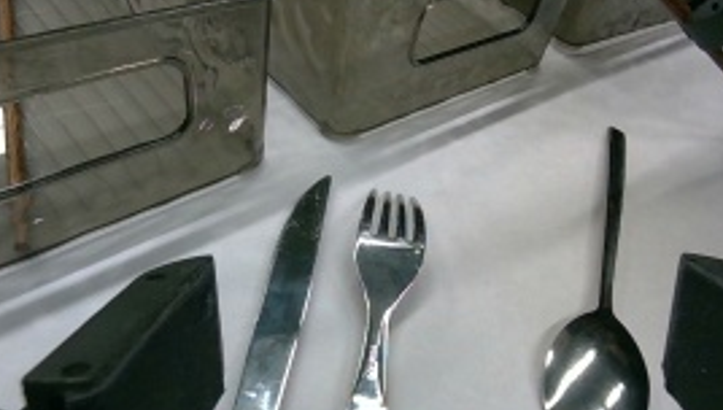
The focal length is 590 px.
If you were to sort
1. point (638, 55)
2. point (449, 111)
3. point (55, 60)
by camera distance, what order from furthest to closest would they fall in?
point (638, 55) > point (449, 111) > point (55, 60)

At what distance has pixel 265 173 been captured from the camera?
24.5 centimetres

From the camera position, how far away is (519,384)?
0.633 ft

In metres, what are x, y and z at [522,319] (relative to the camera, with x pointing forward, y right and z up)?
(0.212, 0.060, -0.043)

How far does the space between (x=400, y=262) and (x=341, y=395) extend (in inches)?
1.99

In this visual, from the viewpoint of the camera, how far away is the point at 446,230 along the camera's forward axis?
0.781ft

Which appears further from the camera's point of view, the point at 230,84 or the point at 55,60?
the point at 230,84

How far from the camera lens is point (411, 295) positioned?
0.213 meters

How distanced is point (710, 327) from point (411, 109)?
0.209 m

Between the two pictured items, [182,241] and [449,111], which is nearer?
[182,241]

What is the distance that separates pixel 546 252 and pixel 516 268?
0.018m

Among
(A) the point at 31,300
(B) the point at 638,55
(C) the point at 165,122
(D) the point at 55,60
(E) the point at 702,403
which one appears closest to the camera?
(E) the point at 702,403

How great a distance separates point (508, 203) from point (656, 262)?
0.224 ft

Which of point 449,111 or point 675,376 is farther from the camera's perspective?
point 449,111

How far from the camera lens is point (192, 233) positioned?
0.218m

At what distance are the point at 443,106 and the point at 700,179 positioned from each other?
5.36 inches

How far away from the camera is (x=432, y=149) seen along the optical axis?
0.272 metres

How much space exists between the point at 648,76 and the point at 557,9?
0.296 ft

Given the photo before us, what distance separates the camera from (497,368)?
0.644 ft

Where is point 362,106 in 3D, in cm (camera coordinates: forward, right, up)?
(25.4, 0.1, 4.2)

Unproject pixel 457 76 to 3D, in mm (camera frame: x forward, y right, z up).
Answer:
(286, 47, 62)

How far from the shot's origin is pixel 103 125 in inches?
9.72

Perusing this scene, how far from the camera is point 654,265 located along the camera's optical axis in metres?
0.241
